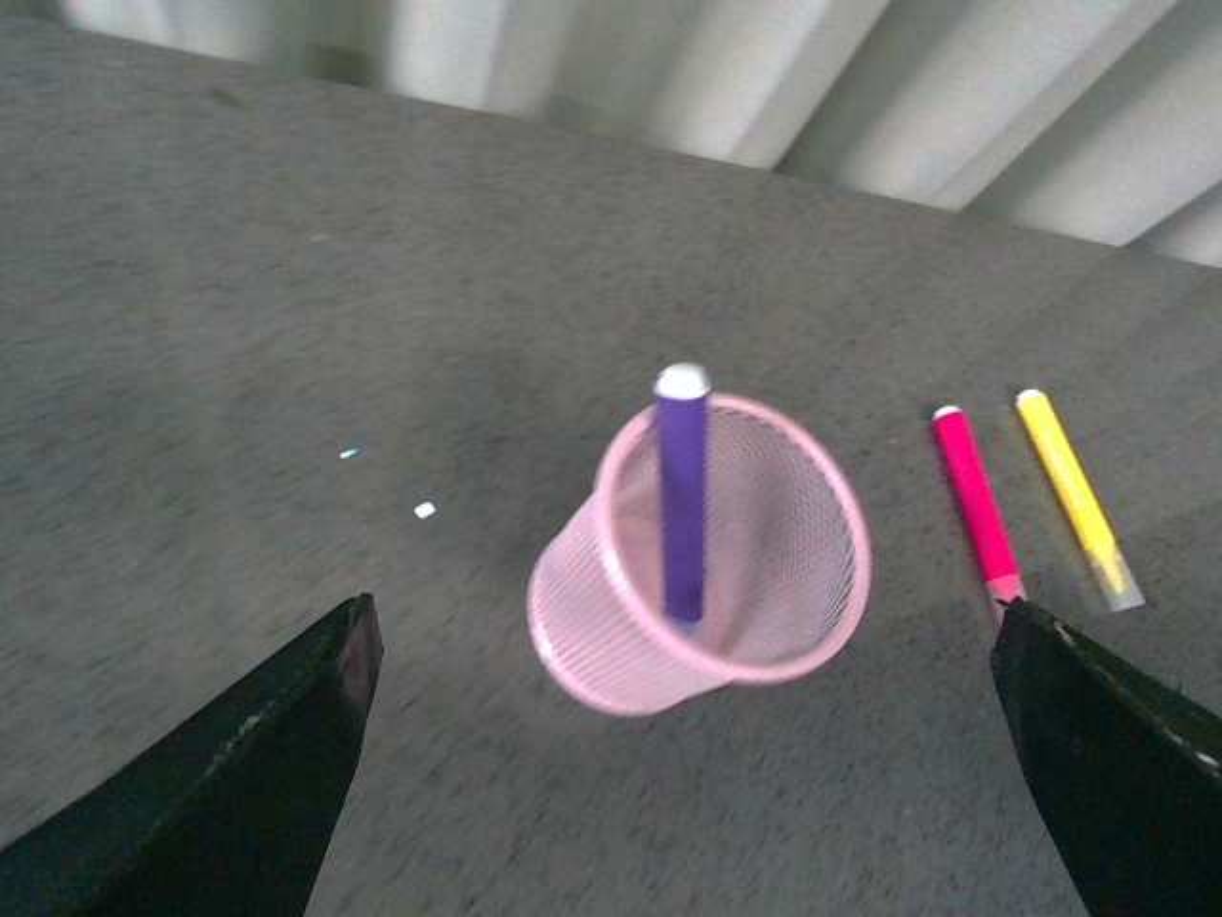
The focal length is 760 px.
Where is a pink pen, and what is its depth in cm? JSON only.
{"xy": [951, 430], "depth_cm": 41.2}
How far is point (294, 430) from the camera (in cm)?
29.2
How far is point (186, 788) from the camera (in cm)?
6.5
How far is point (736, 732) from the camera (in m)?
0.300
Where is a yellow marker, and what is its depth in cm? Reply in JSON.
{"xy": [1037, 411], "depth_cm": 44.2}
